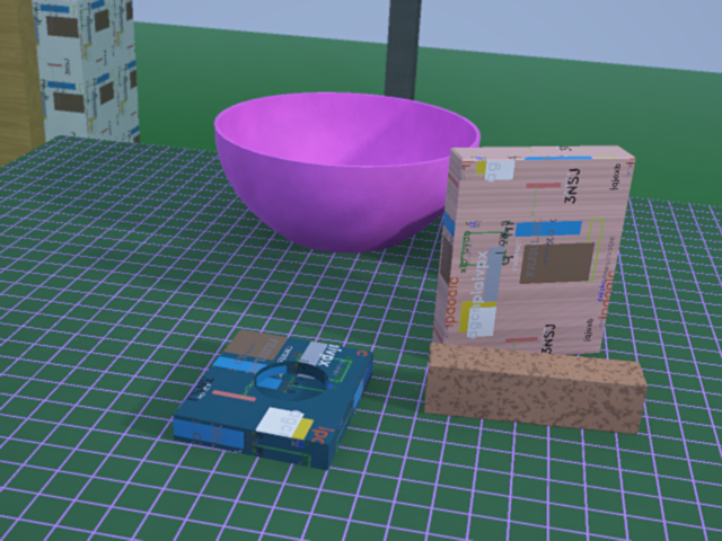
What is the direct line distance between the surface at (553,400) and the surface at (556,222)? about 81 mm
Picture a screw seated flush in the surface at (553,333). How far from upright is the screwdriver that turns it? about 90 degrees
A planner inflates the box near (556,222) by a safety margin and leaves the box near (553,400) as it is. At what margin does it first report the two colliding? about 24 mm
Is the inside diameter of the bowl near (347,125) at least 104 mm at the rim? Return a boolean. true
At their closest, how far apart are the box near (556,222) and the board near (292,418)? about 35 mm
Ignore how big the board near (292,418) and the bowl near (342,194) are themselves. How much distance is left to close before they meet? about 99 mm
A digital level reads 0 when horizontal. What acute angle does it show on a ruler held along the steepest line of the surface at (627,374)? about 0 degrees
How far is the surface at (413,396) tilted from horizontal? about 0 degrees
